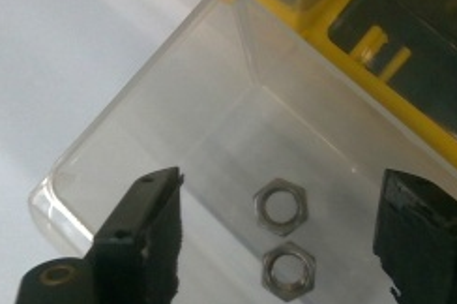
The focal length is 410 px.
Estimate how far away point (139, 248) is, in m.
0.07
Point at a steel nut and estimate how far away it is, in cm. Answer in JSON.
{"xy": [287, 289], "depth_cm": 15.8}
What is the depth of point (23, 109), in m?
0.21
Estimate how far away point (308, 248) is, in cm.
19.0
